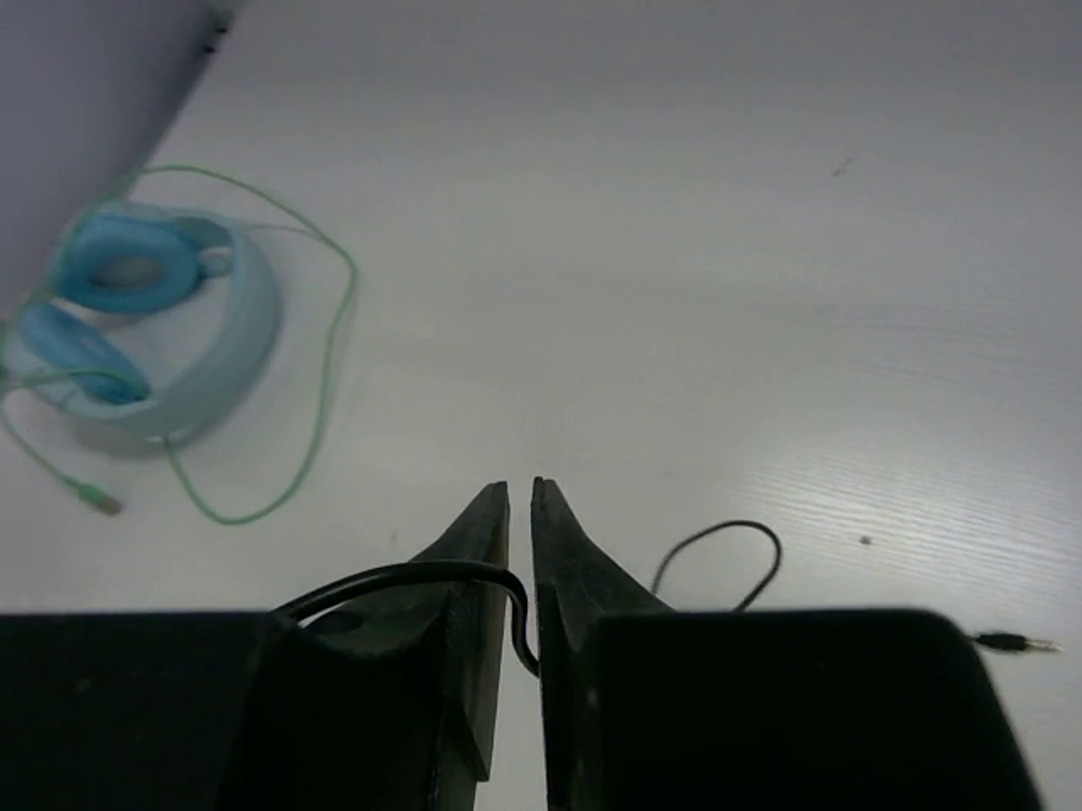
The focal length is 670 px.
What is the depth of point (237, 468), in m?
0.484
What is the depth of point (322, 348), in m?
0.505
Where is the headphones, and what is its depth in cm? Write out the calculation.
Location: (137, 257)
Edge pixels: (92, 418), (214, 215)
Span in the image = sqrt((214 - 92)^2 + (418 - 215)^2) = 237 px
Actual span ≈ 17.5 cm
Depth = focal length * actual span / span in the image = 670 * 17.5 / 237 = 49.5 cm
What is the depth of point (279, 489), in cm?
46.6
